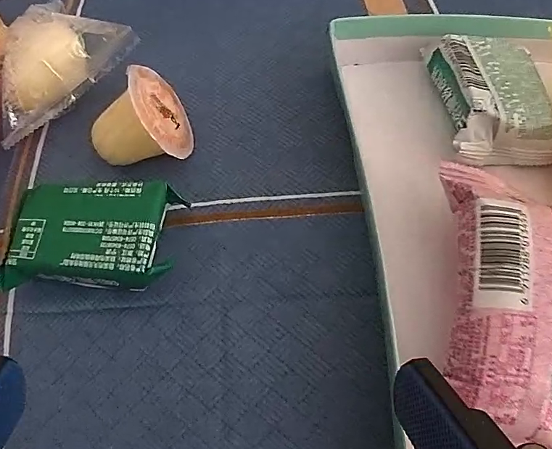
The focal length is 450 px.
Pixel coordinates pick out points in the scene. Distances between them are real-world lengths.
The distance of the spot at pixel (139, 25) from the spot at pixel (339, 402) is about 23.7 cm.
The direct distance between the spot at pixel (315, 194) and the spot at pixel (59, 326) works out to 12.4 cm.
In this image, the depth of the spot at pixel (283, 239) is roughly 18.3 cm.
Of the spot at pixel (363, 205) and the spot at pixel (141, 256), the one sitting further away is the spot at pixel (363, 205).
